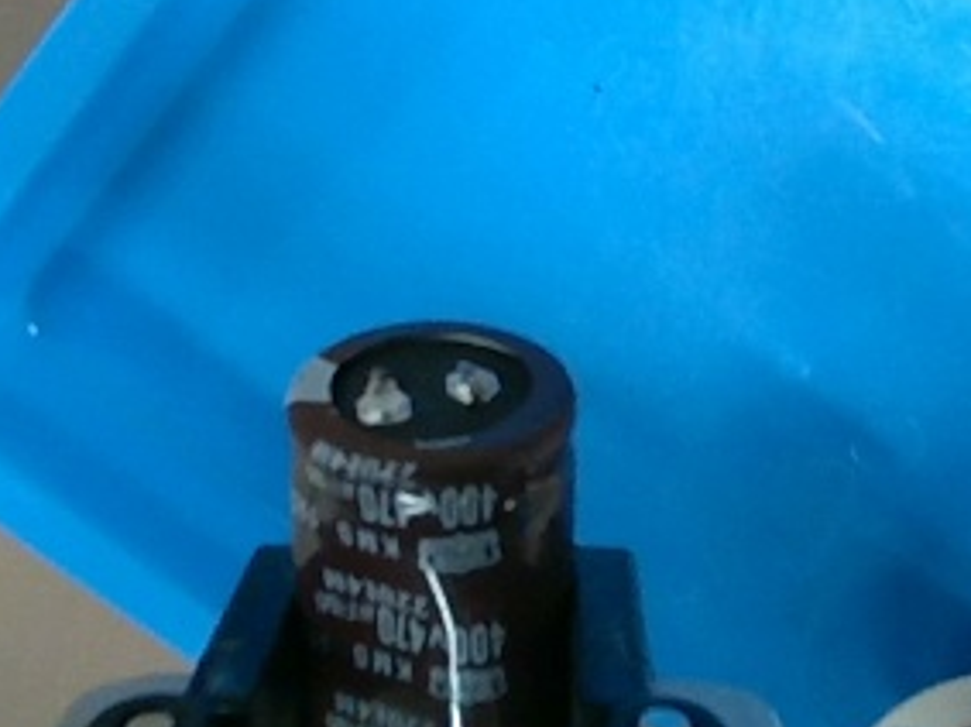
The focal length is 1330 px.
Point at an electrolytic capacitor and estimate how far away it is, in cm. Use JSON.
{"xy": [430, 622], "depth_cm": 13.3}
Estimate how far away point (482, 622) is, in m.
0.133
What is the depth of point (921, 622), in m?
0.312
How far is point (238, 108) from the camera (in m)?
0.281
